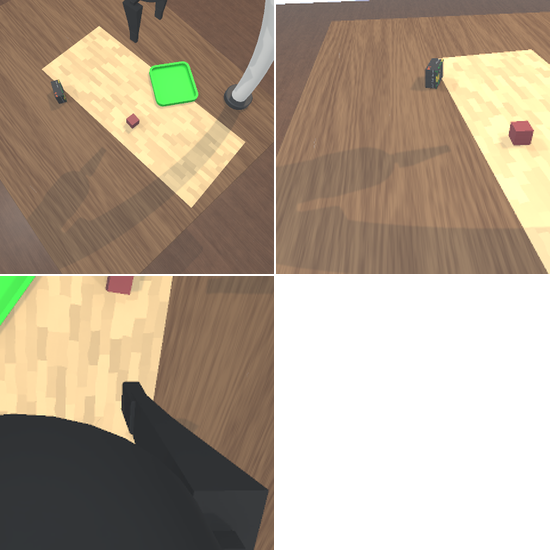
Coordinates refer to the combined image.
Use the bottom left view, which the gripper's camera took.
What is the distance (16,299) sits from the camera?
396mm

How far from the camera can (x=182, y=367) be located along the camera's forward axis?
20.03 inches

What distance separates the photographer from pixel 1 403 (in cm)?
47.7

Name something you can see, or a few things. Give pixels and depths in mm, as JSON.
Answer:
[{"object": "cube", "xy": [119, 281], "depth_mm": 401}]

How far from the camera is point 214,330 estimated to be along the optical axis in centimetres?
49.0

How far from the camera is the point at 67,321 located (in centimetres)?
43.9

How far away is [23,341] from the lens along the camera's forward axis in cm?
43.9

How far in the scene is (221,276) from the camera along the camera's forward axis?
456 millimetres
